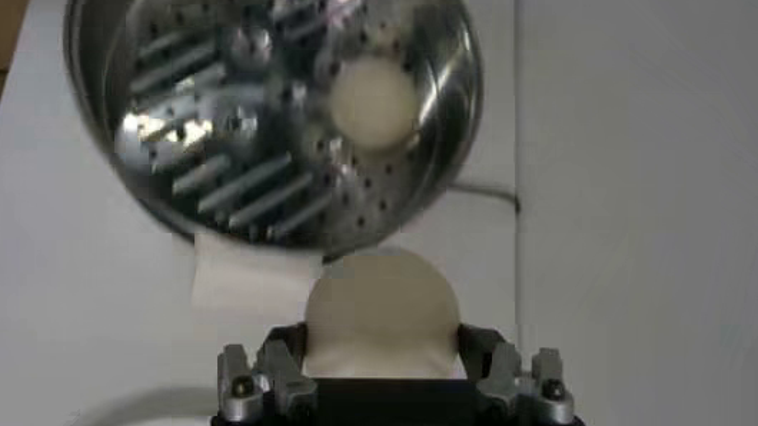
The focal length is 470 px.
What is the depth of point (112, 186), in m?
0.494
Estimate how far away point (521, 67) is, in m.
0.655
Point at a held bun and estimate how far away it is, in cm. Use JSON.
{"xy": [381, 312], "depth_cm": 22.1}
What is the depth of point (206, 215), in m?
0.364
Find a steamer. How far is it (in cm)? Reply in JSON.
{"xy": [271, 89], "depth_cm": 39.8}
